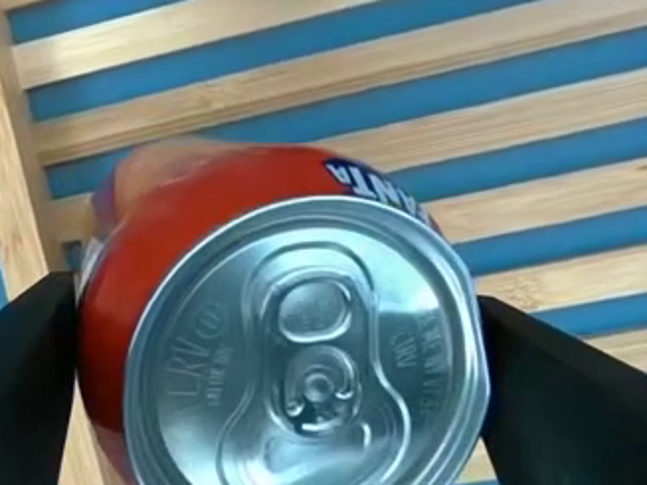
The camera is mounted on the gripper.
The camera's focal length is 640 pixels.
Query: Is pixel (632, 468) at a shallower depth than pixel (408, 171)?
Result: Yes
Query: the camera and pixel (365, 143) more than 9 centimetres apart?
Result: Yes
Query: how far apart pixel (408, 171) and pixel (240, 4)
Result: 8 centimetres
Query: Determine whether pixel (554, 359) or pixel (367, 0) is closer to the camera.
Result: Pixel (554, 359)
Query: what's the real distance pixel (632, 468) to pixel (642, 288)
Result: 16 centimetres
